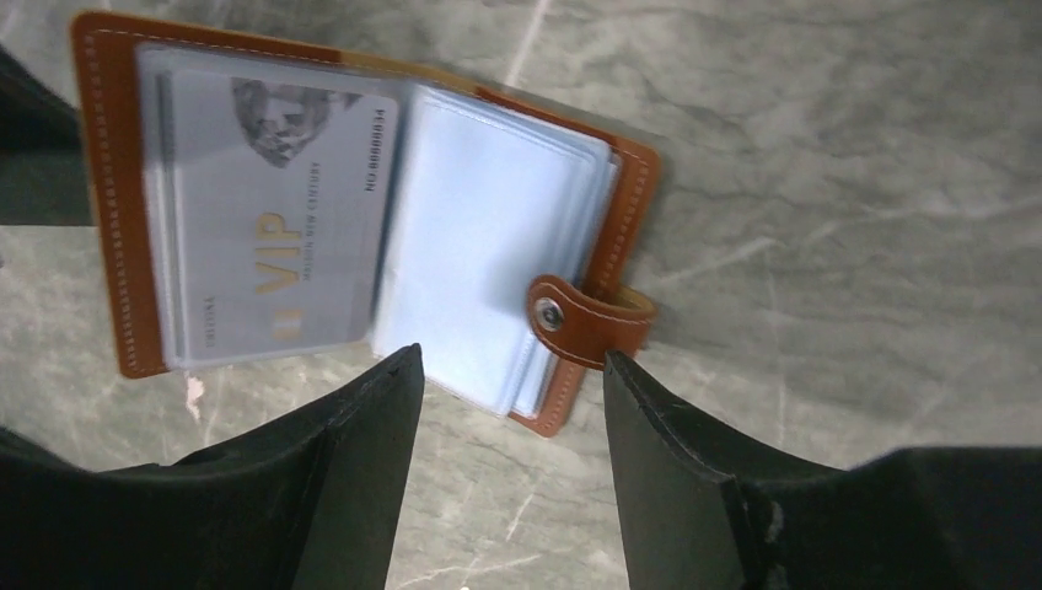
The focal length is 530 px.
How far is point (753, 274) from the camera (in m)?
0.144
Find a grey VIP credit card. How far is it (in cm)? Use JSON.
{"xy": [277, 144], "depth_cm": 14.2}
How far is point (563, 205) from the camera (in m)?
0.149
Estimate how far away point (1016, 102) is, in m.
0.110
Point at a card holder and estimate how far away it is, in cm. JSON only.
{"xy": [345, 199], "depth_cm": 16.0}
